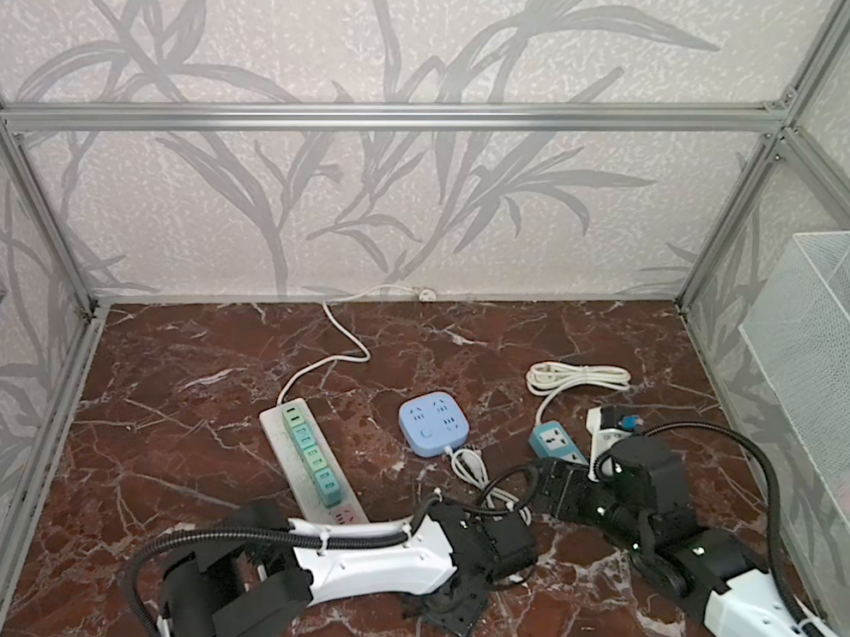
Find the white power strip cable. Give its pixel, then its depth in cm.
(334, 361), 114.6 cm
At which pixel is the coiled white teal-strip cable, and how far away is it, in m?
(546, 378), 1.099 m
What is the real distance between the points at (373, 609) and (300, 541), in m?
0.413
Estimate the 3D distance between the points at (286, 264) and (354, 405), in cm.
32.8
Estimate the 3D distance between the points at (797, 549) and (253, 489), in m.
0.846
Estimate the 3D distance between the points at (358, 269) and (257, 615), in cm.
86.5
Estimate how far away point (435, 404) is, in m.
1.056
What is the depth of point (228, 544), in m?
0.504
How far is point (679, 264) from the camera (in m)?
1.233
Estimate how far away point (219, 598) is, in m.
0.505
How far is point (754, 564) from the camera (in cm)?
56.8
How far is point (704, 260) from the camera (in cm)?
119.5
